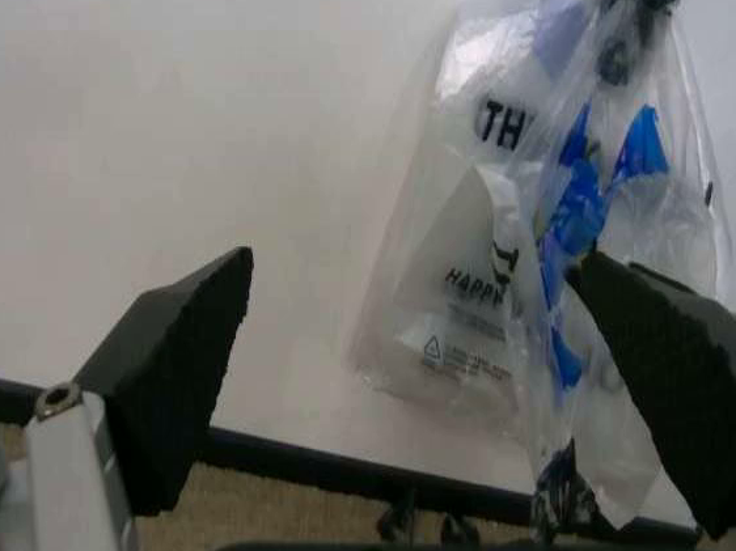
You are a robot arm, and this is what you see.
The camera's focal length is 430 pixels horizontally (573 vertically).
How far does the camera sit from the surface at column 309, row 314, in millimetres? 516mm
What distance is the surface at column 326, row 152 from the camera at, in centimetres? 44.3cm
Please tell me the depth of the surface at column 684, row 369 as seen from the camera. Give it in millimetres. 86mm
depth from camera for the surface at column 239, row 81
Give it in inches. 16.2in
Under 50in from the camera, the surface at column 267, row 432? yes
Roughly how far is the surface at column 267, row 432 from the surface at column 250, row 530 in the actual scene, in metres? 0.092m
